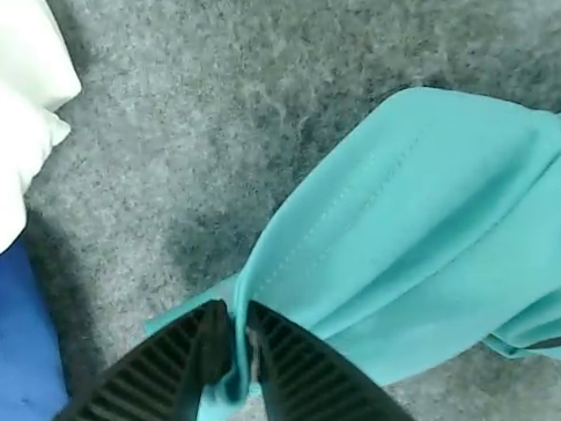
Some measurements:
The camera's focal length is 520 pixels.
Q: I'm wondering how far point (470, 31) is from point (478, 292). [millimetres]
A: About 80 mm, straight-line.
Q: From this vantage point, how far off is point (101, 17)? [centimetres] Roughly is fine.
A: 16 cm.
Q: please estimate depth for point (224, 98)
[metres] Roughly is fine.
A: Close to 0.17 m.
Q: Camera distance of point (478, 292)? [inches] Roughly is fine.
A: 7 in, roughly.
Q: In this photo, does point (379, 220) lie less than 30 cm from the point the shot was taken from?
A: Yes.
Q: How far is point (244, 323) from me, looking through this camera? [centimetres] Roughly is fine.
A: It's about 13 cm away.
